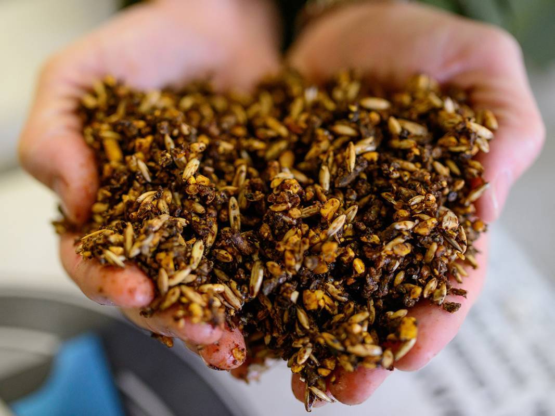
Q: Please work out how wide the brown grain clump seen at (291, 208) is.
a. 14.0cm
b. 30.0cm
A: a
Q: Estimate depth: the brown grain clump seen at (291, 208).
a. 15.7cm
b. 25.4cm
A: b
